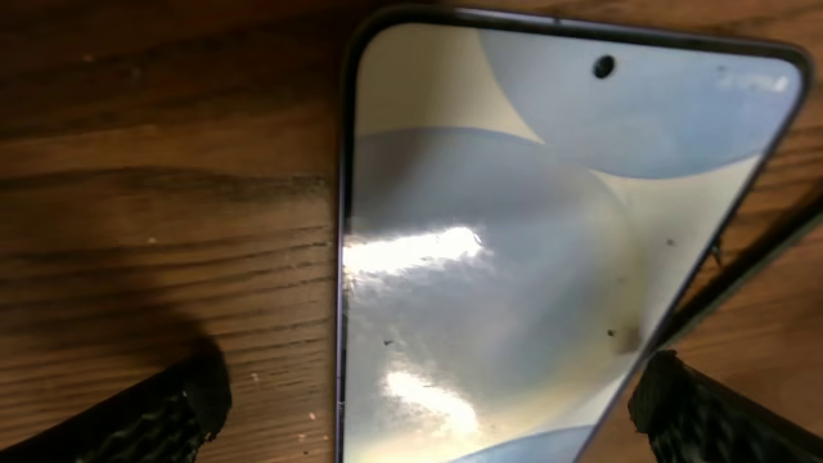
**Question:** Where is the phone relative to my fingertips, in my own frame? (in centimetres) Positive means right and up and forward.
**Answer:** [2, 6, -1]

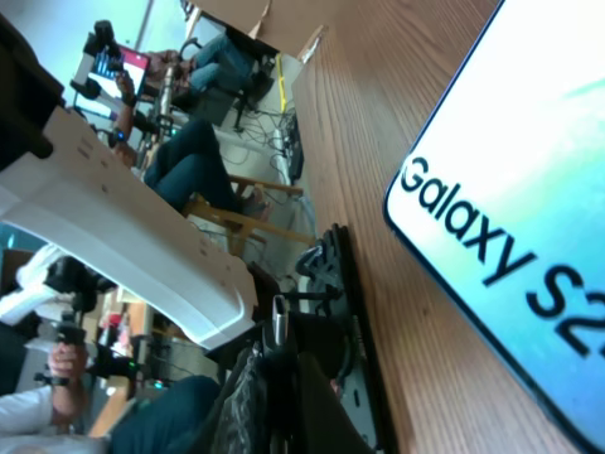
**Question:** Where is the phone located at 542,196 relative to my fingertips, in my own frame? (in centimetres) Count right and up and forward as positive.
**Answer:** [4, 5, -1]

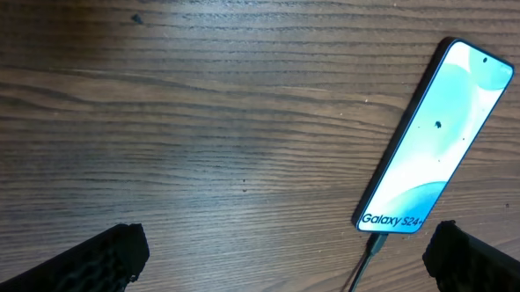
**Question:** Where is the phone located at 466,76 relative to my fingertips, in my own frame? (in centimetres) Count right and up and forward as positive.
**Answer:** [13, 2, 13]

